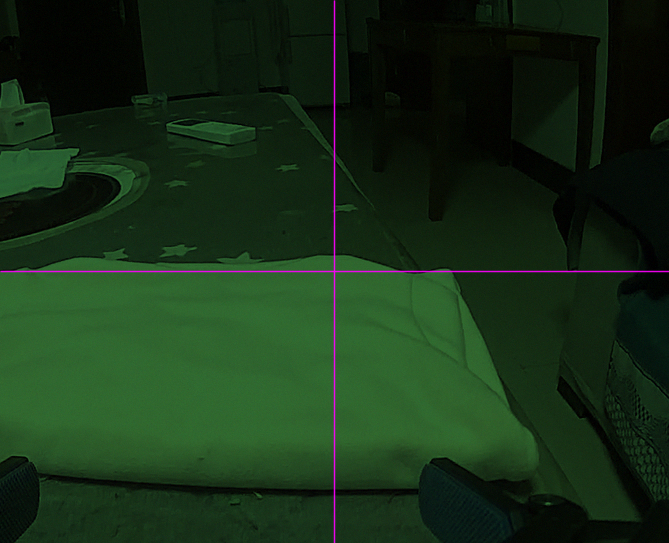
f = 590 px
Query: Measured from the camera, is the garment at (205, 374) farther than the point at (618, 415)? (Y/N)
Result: N
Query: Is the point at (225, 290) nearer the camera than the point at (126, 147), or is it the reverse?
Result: point at (225, 290)
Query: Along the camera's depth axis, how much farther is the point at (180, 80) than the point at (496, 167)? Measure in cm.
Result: 151.6
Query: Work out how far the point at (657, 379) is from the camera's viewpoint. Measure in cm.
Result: 87.4
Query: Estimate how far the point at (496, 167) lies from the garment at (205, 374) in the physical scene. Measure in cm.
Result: 305.6
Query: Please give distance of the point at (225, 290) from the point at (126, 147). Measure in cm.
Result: 50.8
